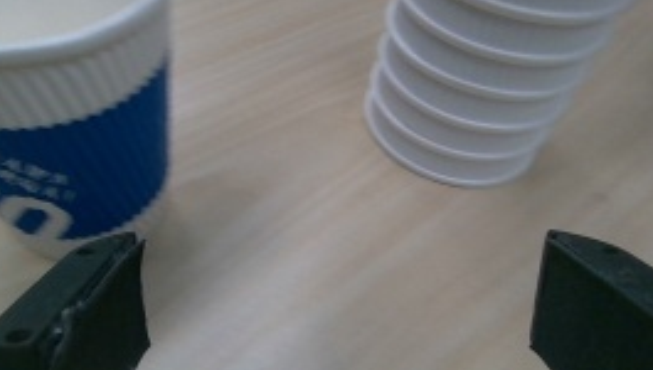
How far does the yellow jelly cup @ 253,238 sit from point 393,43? I can't answer that: there isn't a yellow jelly cup in the photo.
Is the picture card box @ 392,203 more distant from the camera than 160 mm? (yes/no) I can't tell, because I don't see any picture card box.
Can the camera see the cup right now? (yes/no) Yes
